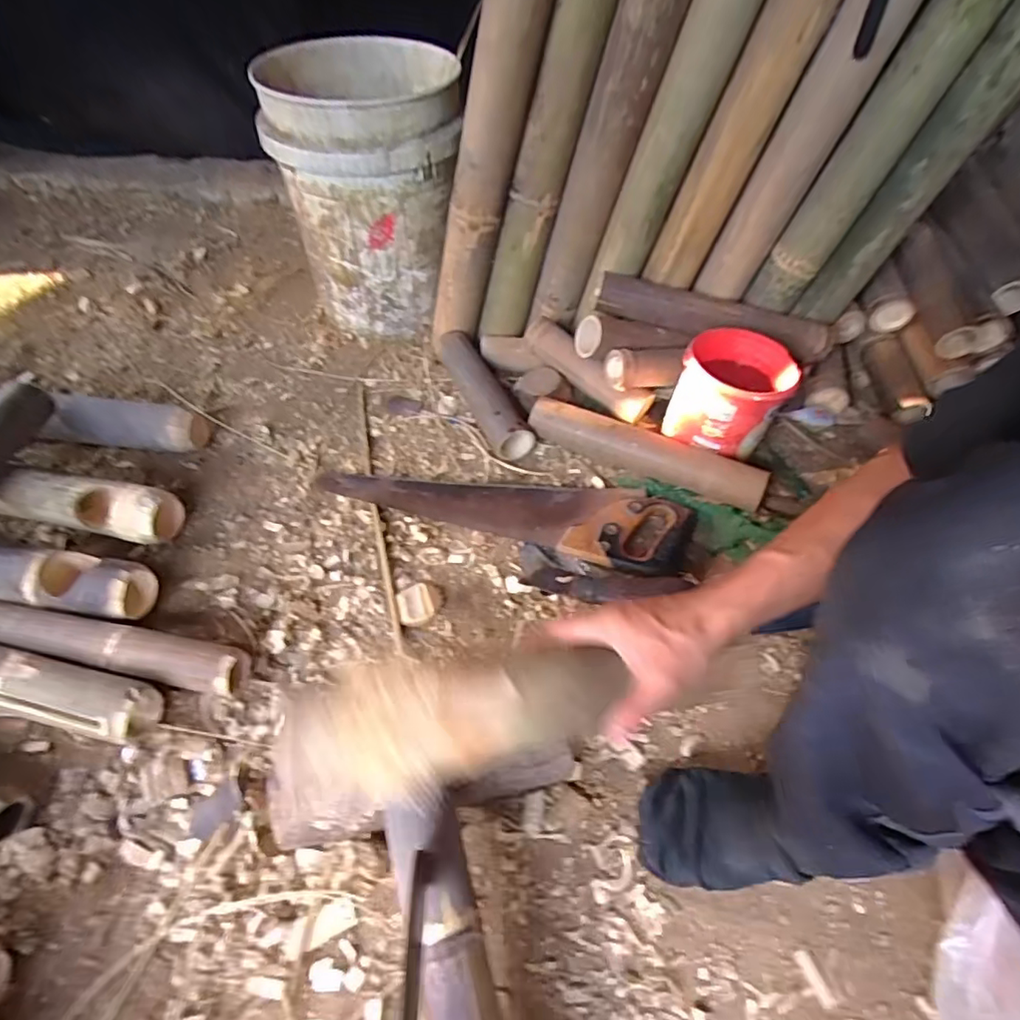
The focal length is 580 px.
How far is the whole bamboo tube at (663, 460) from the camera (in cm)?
81.3
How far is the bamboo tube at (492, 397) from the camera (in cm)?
90.3
